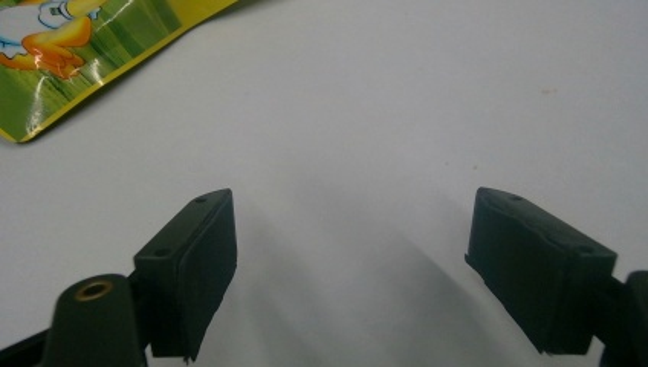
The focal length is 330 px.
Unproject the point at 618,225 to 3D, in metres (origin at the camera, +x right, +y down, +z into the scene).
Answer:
(0.111, 0.016, 0.124)

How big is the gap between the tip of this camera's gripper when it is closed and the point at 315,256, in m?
0.02

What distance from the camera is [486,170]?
0.450 ft

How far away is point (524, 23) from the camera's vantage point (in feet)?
0.65

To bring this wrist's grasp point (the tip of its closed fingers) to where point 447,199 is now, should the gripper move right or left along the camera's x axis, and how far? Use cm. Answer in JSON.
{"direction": "right", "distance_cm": 3.9}

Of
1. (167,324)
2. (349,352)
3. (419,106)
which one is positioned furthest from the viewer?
(419,106)

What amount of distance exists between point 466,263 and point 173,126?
134mm

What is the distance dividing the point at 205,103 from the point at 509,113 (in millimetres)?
143

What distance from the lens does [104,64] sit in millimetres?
157

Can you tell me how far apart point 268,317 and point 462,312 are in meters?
0.06

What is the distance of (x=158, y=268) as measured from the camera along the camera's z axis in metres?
0.06

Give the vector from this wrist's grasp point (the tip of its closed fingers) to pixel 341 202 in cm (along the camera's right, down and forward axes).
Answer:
(-0.2, 0.1, 1.6)

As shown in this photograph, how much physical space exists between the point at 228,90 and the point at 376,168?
8.3 centimetres

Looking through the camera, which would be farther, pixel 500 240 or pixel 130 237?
pixel 130 237

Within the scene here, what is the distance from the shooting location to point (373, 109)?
0.16 meters

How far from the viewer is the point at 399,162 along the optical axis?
13.9 cm

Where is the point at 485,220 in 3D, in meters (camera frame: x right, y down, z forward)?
(0.042, 0.010, 0.085)

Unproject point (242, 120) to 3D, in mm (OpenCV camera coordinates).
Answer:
(-37, -29, 151)

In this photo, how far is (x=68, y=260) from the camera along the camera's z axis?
11.5 centimetres

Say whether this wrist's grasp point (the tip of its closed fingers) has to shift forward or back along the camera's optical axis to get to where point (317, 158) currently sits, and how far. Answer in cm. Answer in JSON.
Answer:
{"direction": "forward", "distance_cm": 2.7}

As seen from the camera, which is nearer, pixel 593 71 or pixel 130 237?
pixel 130 237

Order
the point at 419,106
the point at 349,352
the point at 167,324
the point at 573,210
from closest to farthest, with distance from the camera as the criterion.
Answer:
1. the point at 167,324
2. the point at 349,352
3. the point at 573,210
4. the point at 419,106

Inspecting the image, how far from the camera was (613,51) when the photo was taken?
183 millimetres

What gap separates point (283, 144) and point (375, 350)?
0.09 meters

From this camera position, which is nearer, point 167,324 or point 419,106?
point 167,324

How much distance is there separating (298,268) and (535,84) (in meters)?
0.15

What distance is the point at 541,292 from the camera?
6.8 cm
